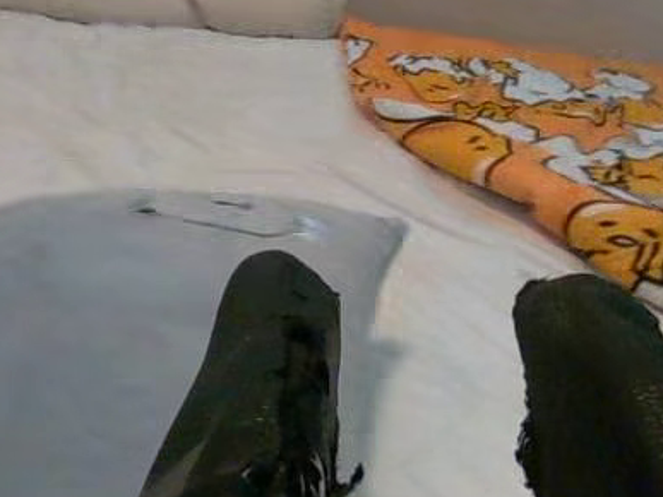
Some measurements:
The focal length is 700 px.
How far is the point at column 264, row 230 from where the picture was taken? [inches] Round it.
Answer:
14
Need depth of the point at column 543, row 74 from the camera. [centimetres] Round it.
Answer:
115
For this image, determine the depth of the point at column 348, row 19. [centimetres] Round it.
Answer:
130
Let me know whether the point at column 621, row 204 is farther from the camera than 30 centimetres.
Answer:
Yes.
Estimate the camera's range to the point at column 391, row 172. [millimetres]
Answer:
769
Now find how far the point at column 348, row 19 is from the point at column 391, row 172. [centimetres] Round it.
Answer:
63
